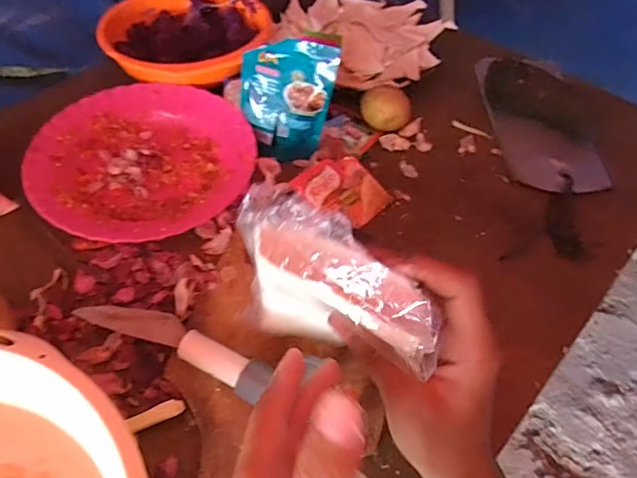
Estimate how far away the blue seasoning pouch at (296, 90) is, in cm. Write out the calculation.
Endpoints: (288, 38), (288, 162)
Physical size: about 12.1 cm
Apparent size = 162 - 38 = 124 px
Focal length: about 480 px
Distance = focal length * physical size / apparent size = 480 * 12.1 / 124 = 46.8 cm
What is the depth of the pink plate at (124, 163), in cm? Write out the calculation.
Endpoints: (21, 162), (255, 162)
Physical size: about 23.3 cm
Apparent size = 255 - 21 = 234 px
Distance = focal length * physical size / apparent size = 480 * 23.3 / 234 = 47.8 cm
